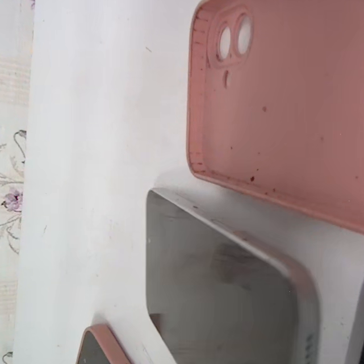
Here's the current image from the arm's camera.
**Question:** camera to the pink case at (x=362, y=103) distance pls
(Unit: millimeters) Just the number.
**Answer:** 98

**Question:** I want to know how far the point at (x=99, y=348) is from the camera. (Unit: millimeters) Just the number.
**Answer:** 268

**Question:** Can you tell how far the point at (x=43, y=263) is from the camera (millimeters)? Just the number.
**Answer:** 377

